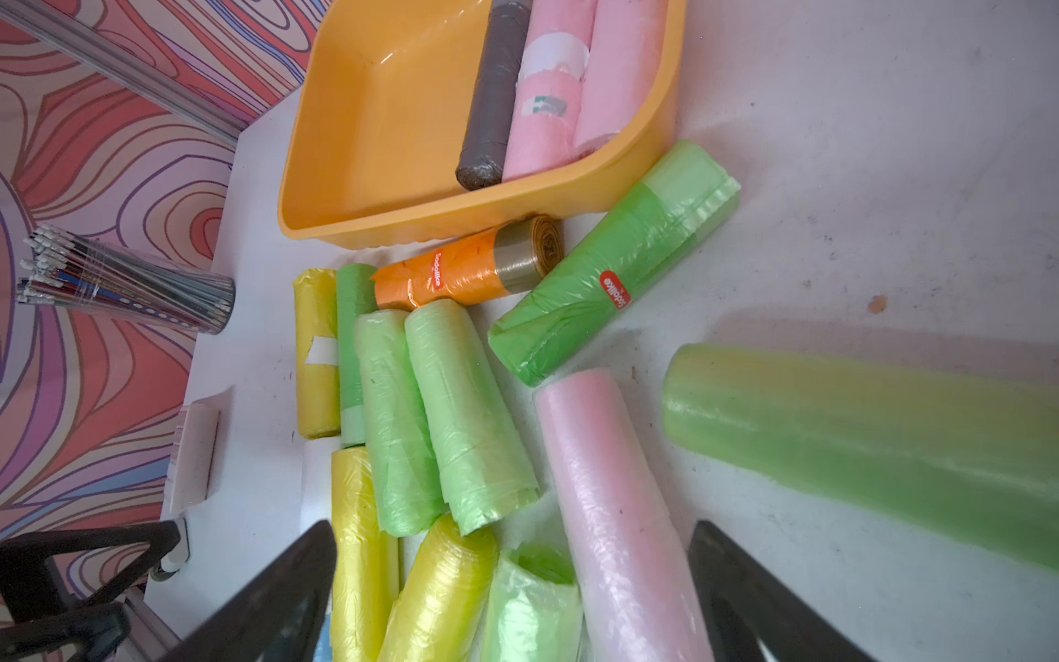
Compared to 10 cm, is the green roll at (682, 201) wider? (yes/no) no
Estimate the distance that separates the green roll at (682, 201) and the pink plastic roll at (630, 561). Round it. 16 cm
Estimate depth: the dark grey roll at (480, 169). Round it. 26 cm
